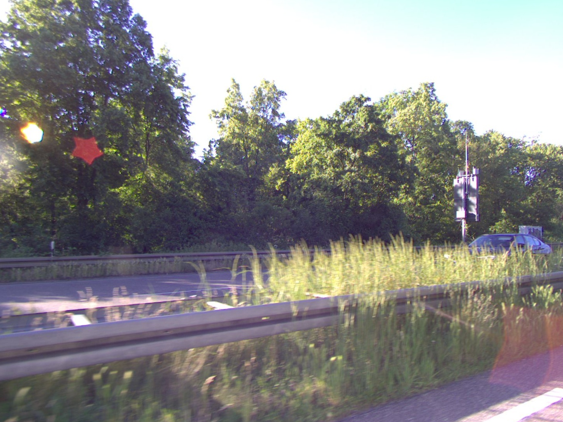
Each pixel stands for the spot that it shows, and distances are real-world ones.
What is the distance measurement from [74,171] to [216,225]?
7190 millimetres

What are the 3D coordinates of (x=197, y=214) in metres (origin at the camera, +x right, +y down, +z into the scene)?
(-4.42, 0.18, 19.72)

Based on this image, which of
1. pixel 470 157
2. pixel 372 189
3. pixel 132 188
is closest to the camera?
pixel 132 188

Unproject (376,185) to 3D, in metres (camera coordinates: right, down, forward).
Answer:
(6.17, -1.62, 25.99)

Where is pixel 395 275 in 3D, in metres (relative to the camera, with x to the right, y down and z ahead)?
(1.47, 0.81, 5.10)

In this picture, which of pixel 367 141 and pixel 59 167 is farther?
pixel 367 141

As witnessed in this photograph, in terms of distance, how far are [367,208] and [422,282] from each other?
20.5 metres

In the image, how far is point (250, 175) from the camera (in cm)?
3487

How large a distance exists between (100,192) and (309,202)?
11.2m

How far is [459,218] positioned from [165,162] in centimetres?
2303

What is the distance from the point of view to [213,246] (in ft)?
54.5

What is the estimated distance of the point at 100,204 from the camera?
1829 centimetres

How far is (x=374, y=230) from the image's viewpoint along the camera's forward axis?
2507 centimetres

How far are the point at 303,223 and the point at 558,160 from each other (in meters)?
57.4

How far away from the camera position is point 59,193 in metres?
17.1

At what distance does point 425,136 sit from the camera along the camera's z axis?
32.0 meters

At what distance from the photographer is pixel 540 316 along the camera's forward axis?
18.6 ft

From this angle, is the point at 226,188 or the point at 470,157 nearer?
the point at 226,188

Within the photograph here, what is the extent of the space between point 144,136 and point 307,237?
34.2 feet

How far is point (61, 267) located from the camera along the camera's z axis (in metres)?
12.7

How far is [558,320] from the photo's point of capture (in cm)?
588

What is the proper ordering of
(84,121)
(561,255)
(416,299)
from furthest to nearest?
(84,121)
(561,255)
(416,299)

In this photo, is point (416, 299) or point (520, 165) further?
point (520, 165)
